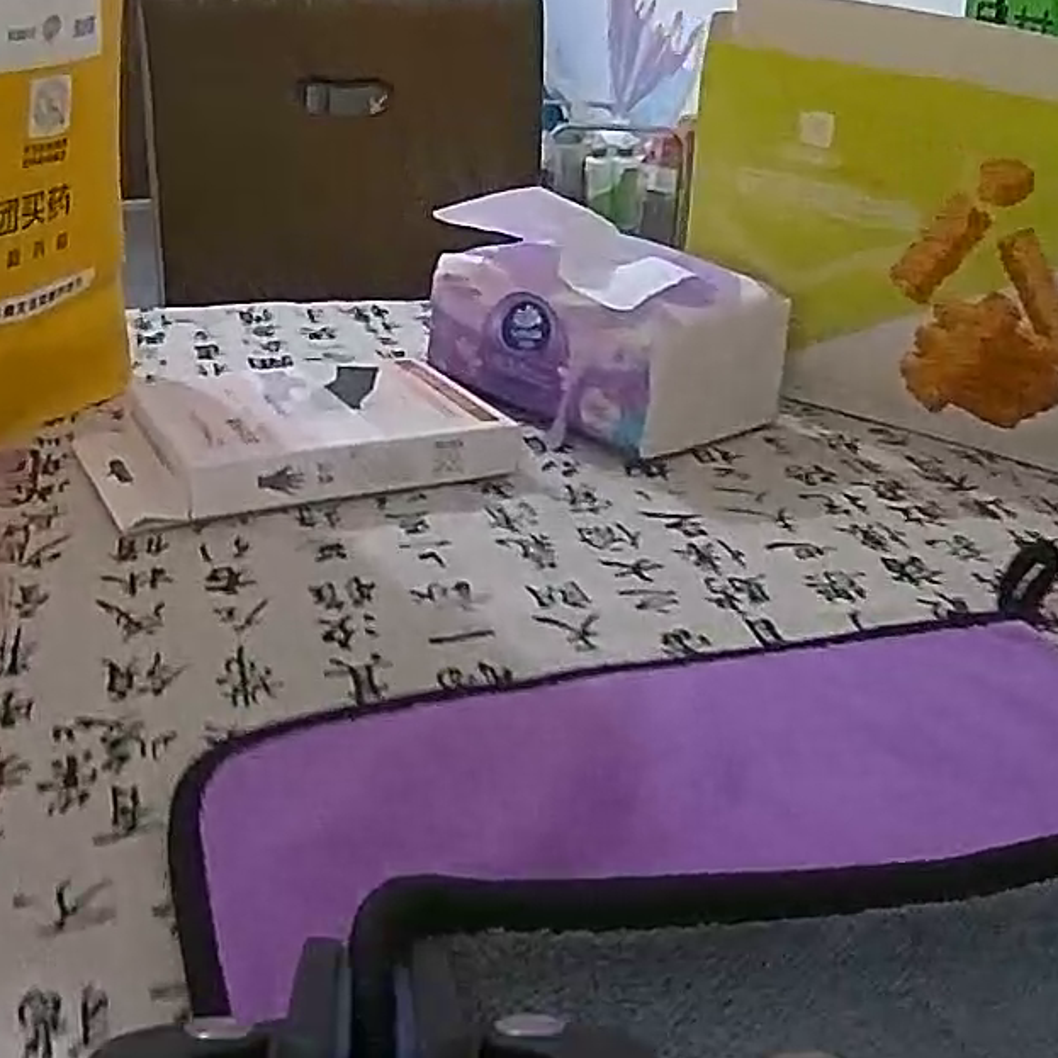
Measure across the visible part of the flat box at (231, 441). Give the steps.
Physical span: about 16.0 cm
Edge pixels: (82, 464), (483, 404)
Apparent span = sqrt((483 - 82)^2 + (464 - 404)^2) = 405 px
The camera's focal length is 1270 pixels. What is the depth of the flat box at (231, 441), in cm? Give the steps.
Distance from the camera = focal length * physical span / apparent span = 1270 * 16.0 / 405 = 50.2 cm
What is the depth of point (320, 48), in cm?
112.3
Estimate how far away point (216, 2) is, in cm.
109.0
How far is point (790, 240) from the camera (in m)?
0.55
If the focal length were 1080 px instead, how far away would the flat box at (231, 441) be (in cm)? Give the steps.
Distance from the camera = focal length * physical span / apparent span = 1080 * 16.0 / 405 = 42.7 cm
